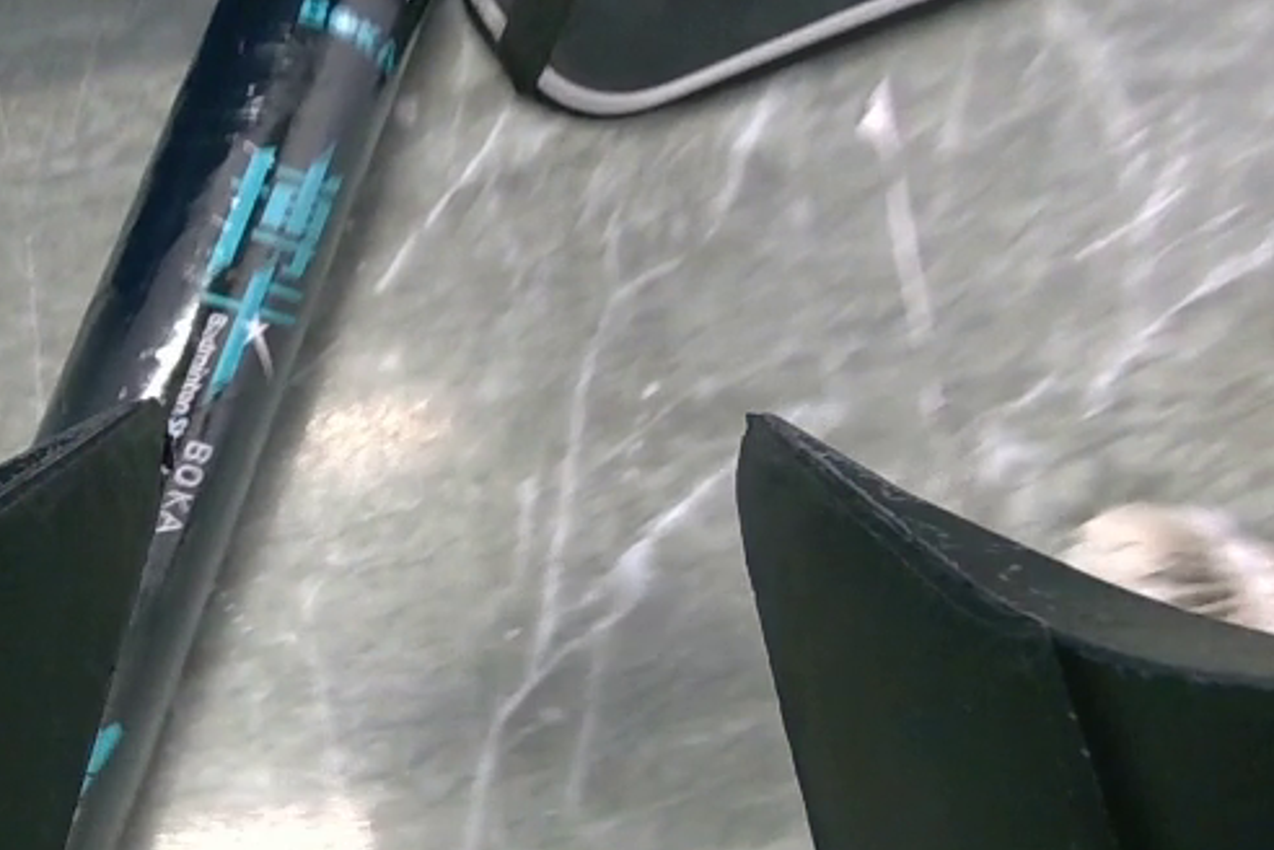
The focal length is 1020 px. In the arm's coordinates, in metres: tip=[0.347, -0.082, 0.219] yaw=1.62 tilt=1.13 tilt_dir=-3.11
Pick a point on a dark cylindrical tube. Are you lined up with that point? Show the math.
Dark cylindrical tube: at (200, 304)
Where the gripper would land if lowered straight down: (446, 508)
Gap right in the picture ≈ -0.072 m
Gap up in the picture ≈ 0.053 m
Picture right, in the arm's axes = (cos(yaw), sin(yaw)) = (cos(1.62), sin(1.62)) = (-0.049, 0.999)
Picture up, in the arm's axes = (-sin(yaw), cos(yaw)) = (-0.999, -0.049)
Move = gap right · picture right + gap up · picture up = -0.072 · (-0.049, 0.999) + 0.053 · (-0.999, -0.049) = (-0.049, -0.075) m
Target = tip + move = (0.347, -0.082) + (-0.049, -0.075) = (0.298, -0.157) m
Distance to move = √((-0.049)² + (-0.075)²) = 0.090 m
Lined up (within 0.02 m)? 0.090 ≥ 0.02, so no
